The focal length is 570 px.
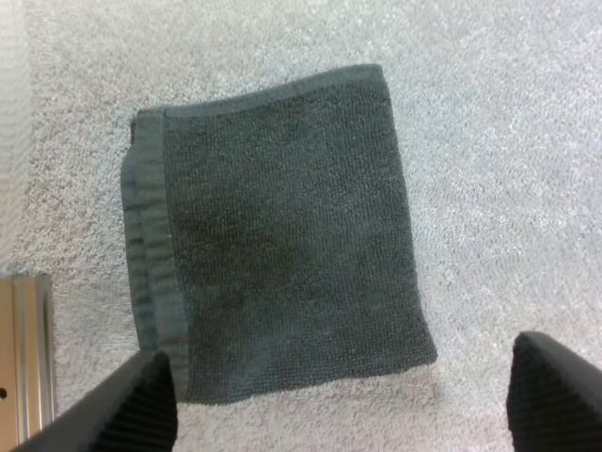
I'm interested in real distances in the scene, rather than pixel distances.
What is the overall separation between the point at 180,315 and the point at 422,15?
211mm

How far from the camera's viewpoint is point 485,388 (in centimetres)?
30.8

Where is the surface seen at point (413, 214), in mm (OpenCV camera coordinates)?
(55, -12, 316)

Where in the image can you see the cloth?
(301, 254)

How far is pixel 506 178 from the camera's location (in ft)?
1.040

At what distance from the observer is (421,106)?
1.051ft

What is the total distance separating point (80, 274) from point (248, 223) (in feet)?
0.317

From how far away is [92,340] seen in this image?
309 millimetres

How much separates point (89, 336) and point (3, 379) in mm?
46

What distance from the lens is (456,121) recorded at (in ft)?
1.049

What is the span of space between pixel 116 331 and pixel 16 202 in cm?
8.9

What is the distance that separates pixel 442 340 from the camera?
31.0 cm

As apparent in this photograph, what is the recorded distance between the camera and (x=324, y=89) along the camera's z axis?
0.292 metres

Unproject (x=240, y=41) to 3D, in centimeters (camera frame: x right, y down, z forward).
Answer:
(-4.1, -10.9, 32.3)

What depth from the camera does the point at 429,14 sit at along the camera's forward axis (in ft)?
1.063
